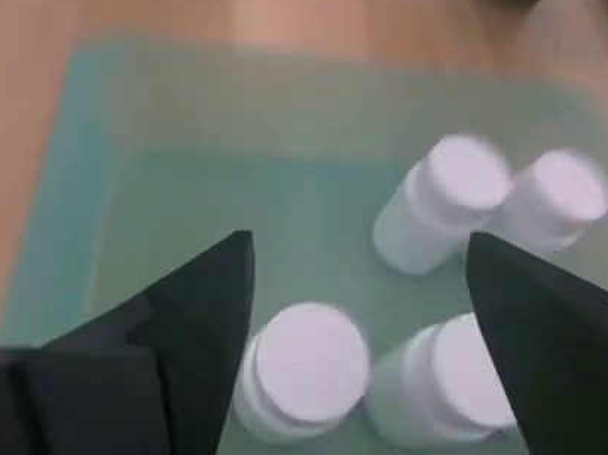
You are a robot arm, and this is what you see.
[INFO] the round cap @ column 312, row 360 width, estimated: 3.5 centimeters
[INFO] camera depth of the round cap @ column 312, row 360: 14.5 centimeters
